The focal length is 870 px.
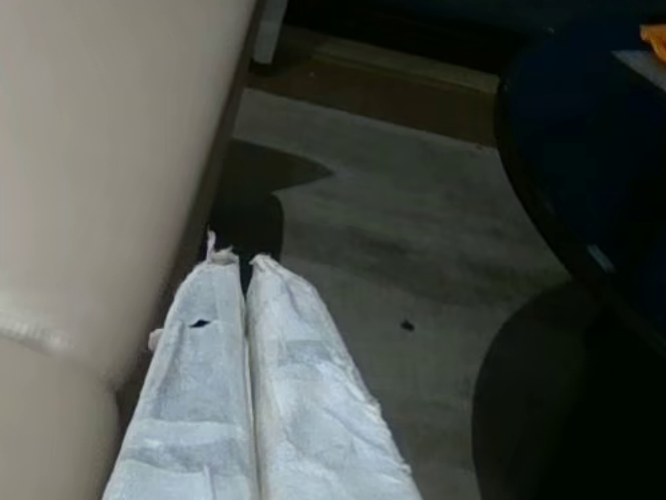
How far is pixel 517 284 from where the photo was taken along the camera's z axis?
4.566 ft

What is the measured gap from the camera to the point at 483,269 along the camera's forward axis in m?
1.40

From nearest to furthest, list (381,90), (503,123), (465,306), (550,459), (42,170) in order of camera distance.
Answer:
(42,170) → (503,123) → (550,459) → (465,306) → (381,90)

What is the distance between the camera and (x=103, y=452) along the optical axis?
0.42m

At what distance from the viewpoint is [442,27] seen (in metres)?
1.96

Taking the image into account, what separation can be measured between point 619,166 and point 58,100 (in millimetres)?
458

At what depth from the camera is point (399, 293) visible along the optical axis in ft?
4.25

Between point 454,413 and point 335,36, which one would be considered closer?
point 454,413

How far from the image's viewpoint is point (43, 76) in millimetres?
647

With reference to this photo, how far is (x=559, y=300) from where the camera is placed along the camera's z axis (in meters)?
1.39

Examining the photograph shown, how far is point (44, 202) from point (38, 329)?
115 mm

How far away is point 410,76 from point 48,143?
4.600 ft

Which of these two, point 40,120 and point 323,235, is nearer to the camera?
point 40,120

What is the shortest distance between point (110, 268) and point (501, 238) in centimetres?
105.6

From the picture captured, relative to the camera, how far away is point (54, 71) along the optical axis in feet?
2.16

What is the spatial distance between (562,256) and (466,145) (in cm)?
109.0

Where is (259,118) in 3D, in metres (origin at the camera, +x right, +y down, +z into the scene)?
(-0.140, -0.237, 1.610)

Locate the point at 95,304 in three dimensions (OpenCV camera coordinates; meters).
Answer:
(-0.136, 0.031, 0.481)

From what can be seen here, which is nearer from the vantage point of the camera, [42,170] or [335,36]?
[42,170]

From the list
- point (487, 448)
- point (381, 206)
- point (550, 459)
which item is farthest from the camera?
point (381, 206)

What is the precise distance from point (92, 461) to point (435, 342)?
2.820ft

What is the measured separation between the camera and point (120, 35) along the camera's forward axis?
0.73 meters

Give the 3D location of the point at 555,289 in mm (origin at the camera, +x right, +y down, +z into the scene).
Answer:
(330, 65, 1411)
